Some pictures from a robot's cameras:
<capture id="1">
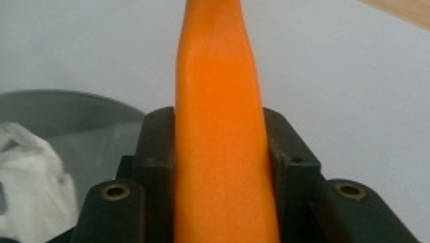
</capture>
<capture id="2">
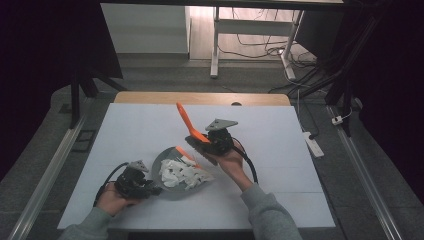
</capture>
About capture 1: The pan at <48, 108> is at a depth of 0.226m.
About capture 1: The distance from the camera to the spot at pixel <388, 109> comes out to 0.245m.
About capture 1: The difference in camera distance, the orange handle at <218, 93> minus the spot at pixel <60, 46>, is -0.184m.
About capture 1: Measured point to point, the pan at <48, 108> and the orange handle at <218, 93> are 0.173m apart.
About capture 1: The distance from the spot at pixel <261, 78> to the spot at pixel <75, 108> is 0.133m.
